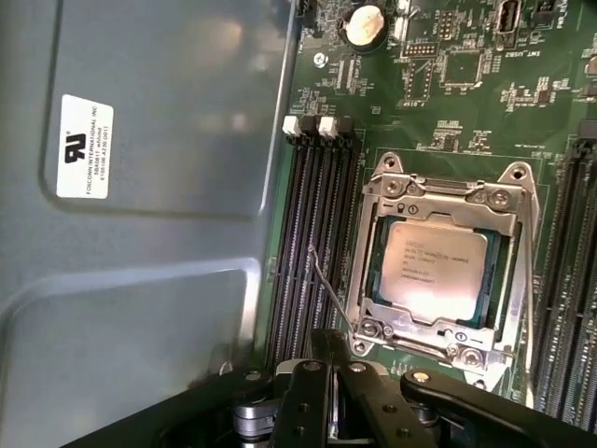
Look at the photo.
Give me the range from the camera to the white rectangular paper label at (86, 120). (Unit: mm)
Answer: 112
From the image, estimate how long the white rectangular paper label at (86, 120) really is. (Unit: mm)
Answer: 30
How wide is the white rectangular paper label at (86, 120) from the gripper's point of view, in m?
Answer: 0.015
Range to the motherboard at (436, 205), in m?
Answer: 0.164
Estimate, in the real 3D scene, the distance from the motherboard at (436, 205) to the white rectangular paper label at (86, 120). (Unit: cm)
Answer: 13.8
